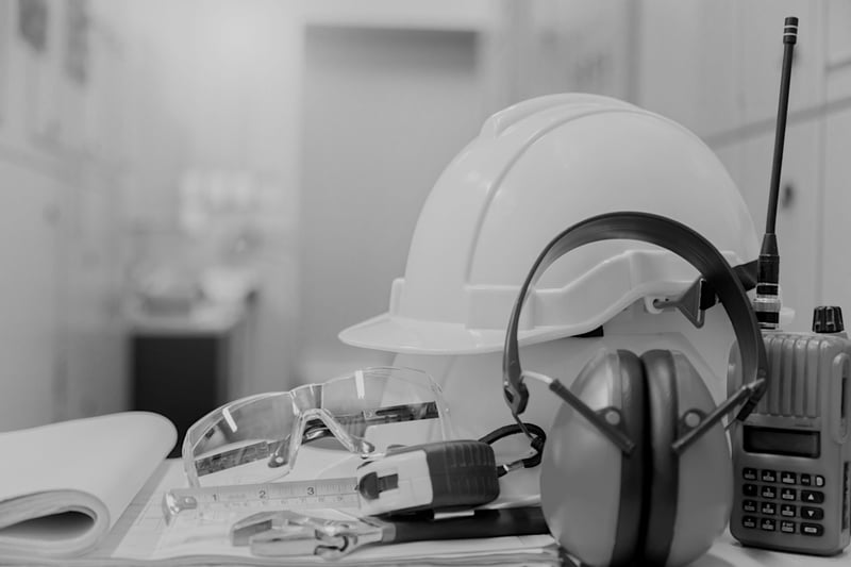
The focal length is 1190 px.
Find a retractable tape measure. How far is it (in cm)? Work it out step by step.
Pixel: (377, 481)
Edge pixels: (163, 510), (539, 459)
Size in the image = sqrt((539 - 163)^2 + (510 - 459)^2) = 379 px
True size: about 19.9 cm
Distance = focal length * true size / size in the image = 1190 * 19.9 / 379 = 62.5 cm
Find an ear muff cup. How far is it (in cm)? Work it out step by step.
Pixel: (633, 461)
Edge pixels: (627, 563), (633, 352)
Size in the image = sqrt((633 - 627)^2 + (563 - 352)^2) = 211 px
True size: about 9.7 cm
Distance = focal length * true size / size in the image = 1190 * 9.7 / 211 = 54.7 cm
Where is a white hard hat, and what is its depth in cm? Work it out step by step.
Pixel: (537, 205)
Edge pixels: (339, 336), (713, 154)
Size in the image = sqrt((713 - 339)^2 + (336 - 154)^2) = 416 px
True size: about 25.5 cm
Distance = focal length * true size / size in the image = 1190 * 25.5 / 416 = 72.9 cm
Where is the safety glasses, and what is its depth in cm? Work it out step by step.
Pixel: (315, 422)
Edge pixels: (183, 454), (440, 397)
Size in the image = sqrt((440 - 183)^2 + (454 - 397)^2) = 263 px
True size: about 16.0 cm
Distance = focal length * true size / size in the image = 1190 * 16.0 / 263 = 72.4 cm
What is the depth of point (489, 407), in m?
0.72
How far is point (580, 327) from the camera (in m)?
0.69
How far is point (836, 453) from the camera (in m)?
0.60
